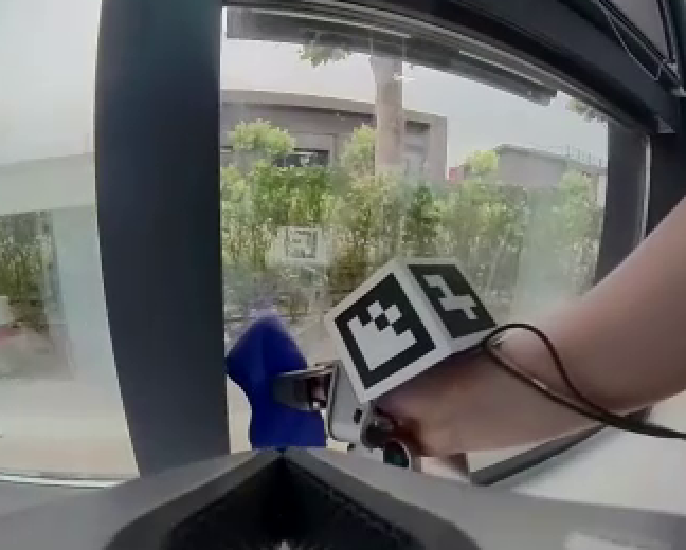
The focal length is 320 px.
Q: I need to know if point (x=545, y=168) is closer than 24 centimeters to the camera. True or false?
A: False.
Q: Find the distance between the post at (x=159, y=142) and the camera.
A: Roughly 17 centimeters.
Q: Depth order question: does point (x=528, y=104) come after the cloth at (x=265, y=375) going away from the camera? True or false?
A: True.
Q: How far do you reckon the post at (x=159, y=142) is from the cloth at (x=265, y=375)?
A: Roughly 22 centimeters.
